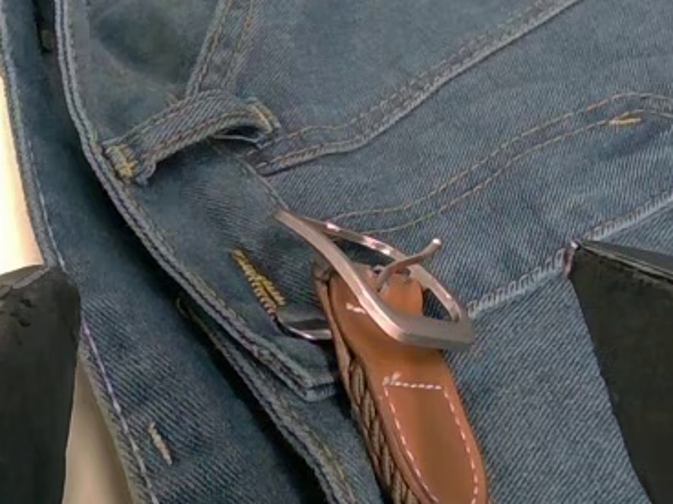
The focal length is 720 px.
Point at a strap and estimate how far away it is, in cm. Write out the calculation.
Pixel: (401, 389)
Edge pixels: (375, 469), (473, 432)
Apparent size = √((473 - 375)² + (469 - 432)²) = 105 px
Real size ≈ 2.0 cm
Depth = focal length × real size / apparent size = 720 × 2.0 / 105 = 13.7 cm
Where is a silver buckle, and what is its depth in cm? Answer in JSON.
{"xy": [425, 331], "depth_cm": 14.4}
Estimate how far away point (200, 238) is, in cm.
18.0
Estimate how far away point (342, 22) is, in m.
0.246
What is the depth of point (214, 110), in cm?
20.1
